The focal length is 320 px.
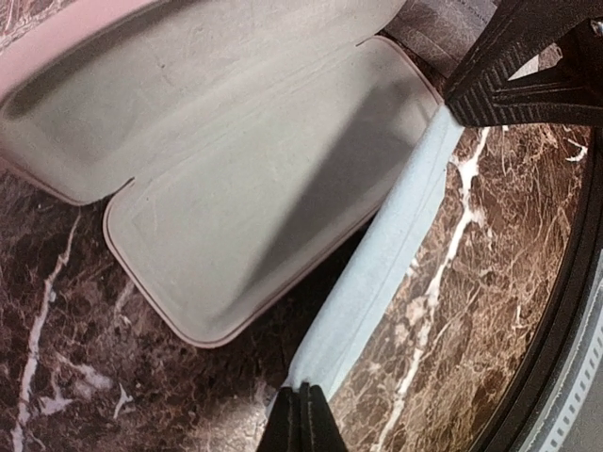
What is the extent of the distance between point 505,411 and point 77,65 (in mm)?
264

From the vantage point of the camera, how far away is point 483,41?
8.7 centimetres

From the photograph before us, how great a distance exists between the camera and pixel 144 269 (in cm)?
11.1

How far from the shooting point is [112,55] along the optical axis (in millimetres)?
65

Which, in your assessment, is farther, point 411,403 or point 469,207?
point 469,207

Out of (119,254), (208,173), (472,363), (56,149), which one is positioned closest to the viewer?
(56,149)

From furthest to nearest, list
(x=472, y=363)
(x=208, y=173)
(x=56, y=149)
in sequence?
(x=472, y=363) → (x=208, y=173) → (x=56, y=149)

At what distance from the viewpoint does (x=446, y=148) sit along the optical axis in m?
0.11

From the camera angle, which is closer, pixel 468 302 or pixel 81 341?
pixel 81 341

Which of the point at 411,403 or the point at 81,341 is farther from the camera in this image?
the point at 411,403

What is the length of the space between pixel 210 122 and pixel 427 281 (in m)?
0.12

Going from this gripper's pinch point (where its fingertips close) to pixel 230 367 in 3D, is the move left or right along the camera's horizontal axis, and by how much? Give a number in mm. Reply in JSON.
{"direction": "left", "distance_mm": 28}

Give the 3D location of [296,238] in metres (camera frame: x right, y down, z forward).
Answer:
(0.001, 0.005, 0.133)

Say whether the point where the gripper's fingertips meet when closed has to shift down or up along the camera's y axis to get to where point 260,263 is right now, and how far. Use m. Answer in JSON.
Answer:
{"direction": "up", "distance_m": 0.040}

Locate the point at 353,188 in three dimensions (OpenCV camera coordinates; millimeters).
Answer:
(27, -17, 142)

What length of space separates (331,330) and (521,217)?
15.5 cm

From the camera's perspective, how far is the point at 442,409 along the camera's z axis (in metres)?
0.14

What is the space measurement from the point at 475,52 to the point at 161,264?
140 mm

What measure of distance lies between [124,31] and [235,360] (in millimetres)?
121

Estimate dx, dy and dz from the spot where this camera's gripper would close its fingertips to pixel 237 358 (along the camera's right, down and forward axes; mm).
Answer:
(-25, 0, 32)

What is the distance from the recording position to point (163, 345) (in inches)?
4.66

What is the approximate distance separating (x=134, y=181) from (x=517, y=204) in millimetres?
211

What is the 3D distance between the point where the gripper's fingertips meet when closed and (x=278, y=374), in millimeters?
37

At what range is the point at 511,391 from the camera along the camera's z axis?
15.6 centimetres

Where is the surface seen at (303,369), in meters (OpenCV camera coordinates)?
(0.003, 0.044, 0.094)

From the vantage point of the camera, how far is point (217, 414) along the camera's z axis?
11.9 cm

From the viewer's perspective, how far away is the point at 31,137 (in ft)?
0.20
